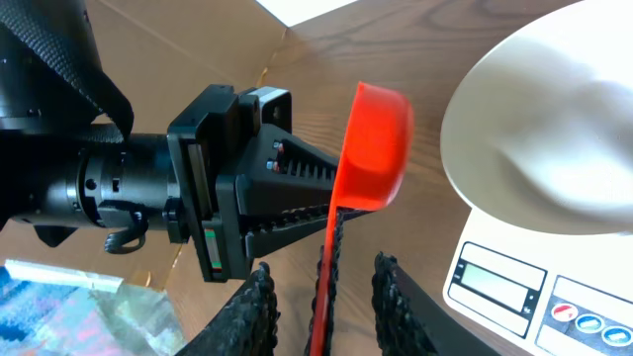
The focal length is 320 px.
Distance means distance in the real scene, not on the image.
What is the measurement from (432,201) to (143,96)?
714mm

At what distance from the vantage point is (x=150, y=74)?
2.521ft

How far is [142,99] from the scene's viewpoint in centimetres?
77.0

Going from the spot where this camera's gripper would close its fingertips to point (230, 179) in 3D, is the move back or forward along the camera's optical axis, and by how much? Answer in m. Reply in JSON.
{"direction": "forward", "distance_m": 0.048}

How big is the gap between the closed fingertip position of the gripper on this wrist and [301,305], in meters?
0.386

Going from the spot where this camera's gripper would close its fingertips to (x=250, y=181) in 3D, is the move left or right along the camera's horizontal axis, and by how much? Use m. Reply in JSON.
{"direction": "left", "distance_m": 0.028}

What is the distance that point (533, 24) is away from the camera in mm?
238

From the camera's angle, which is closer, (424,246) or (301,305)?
(424,246)

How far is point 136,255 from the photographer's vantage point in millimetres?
826

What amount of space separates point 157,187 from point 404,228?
29.1cm

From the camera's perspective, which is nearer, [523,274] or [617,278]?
[617,278]

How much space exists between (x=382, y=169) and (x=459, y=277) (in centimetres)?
21.2

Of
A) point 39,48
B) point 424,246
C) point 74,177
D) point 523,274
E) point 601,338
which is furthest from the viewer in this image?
point 424,246

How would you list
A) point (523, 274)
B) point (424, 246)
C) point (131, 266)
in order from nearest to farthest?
point (523, 274)
point (424, 246)
point (131, 266)

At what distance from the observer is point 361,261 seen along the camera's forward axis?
0.403 m

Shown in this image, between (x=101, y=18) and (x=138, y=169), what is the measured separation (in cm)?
74.2

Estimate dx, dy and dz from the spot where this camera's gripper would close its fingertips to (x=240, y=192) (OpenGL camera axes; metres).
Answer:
(-0.032, 0.028, -0.049)

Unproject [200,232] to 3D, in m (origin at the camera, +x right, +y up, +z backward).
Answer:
(-0.056, -0.028, -0.160)

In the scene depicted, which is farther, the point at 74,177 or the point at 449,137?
the point at 449,137

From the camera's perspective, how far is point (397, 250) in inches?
14.63

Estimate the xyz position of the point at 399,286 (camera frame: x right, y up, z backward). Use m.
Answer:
(0.020, -0.026, -0.074)

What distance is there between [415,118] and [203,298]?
559 millimetres

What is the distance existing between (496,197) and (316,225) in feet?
0.521

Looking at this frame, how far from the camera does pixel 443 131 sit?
262 mm

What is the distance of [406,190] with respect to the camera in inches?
15.48

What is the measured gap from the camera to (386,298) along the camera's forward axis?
77 millimetres

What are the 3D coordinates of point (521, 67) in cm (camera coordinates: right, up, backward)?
(17.0, 8.9, -26.0)
